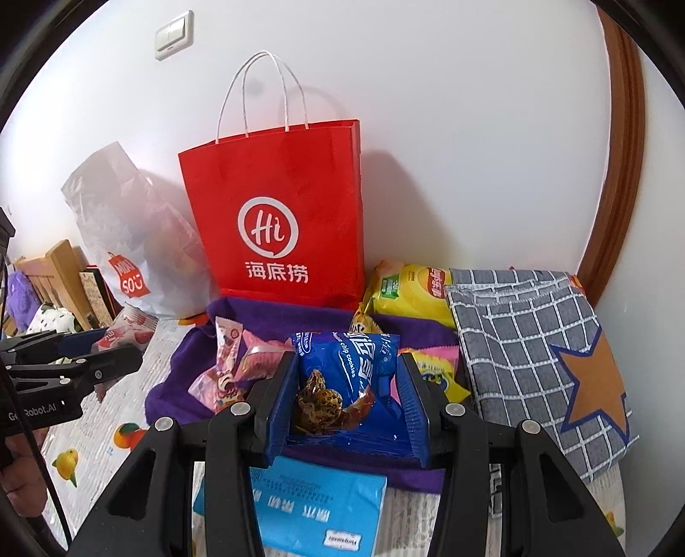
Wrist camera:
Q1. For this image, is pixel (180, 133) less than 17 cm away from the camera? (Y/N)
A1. N

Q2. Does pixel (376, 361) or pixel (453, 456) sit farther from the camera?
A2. pixel (376, 361)

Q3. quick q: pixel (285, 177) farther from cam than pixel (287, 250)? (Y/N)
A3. N

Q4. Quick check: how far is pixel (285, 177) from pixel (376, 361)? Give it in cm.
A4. 23.2

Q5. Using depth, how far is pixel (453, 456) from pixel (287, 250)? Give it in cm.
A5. 30.2

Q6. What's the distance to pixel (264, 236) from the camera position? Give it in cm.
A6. 31.6

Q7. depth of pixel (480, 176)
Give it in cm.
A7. 34.4

